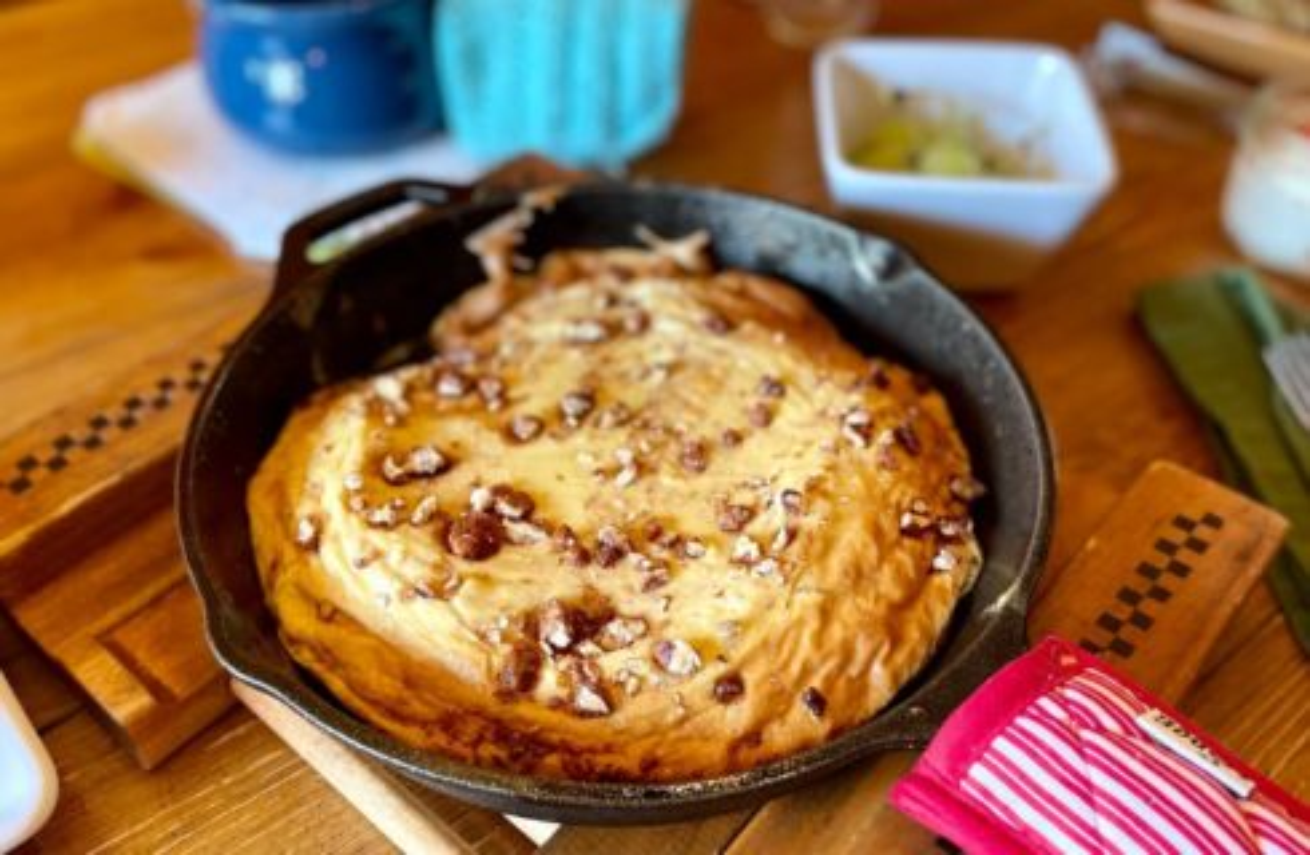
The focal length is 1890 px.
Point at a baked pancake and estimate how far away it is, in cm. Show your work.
Location: (618, 525)
Opposite edges: (255, 546), (977, 492)
Apparent size = sqrt((977 - 255)^2 + (546 - 492)^2) = 724 px
True size ≈ 21.2 cm
Distance = focal length * true size / apparent size = 1890 * 21.2 / 724 = 55.3 cm
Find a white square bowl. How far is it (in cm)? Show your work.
Location: (1006, 113)
Opposite edges: (814, 84), (1097, 201)
Apparent size = sqrt((1097 - 814)^2 + (201 - 84)^2) = 306 px
True size ≈ 11.5 cm
Distance = focal length * true size / apparent size = 1890 * 11.5 / 306 = 71.0 cm
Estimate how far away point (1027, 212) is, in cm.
67.2
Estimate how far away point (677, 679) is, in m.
0.519
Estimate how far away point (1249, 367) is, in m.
0.677
